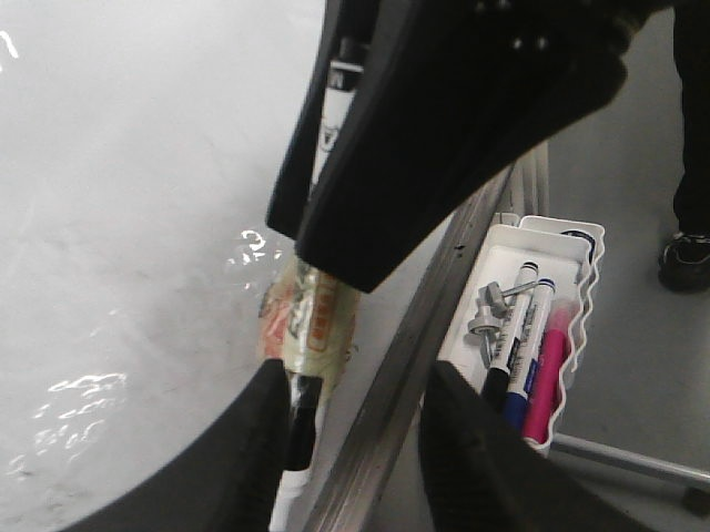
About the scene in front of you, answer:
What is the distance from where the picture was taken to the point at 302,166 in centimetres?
12.7

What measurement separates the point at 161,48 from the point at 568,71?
0.556ft

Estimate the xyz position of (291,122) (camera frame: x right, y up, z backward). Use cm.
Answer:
(-2.9, 5.4, -24.5)

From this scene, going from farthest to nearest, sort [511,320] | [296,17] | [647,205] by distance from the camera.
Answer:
[647,205], [511,320], [296,17]

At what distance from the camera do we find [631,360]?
1207 mm

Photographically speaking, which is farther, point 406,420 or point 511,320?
point 511,320

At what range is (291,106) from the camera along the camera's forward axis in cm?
24.8

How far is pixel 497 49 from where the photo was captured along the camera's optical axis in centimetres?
10.3

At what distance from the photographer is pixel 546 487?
0.071 metres

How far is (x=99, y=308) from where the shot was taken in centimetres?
17.0

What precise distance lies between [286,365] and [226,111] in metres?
0.130

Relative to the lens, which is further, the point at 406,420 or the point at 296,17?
the point at 296,17

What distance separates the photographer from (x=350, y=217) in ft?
0.379

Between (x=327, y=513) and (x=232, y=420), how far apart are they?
0.119m

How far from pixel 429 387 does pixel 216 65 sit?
7.12 inches

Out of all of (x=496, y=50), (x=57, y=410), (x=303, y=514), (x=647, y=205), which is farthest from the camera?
(x=647, y=205)

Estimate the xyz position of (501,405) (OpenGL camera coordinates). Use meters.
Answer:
(0.100, -0.111, -0.377)

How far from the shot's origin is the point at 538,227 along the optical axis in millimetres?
562

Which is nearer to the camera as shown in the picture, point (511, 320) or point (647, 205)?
point (511, 320)

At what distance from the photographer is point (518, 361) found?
39.7 cm

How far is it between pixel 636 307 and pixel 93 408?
1.358 metres

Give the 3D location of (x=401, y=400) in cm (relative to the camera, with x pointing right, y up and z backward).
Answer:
(1.8, -6.2, -21.6)

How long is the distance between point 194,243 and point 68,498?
86 millimetres
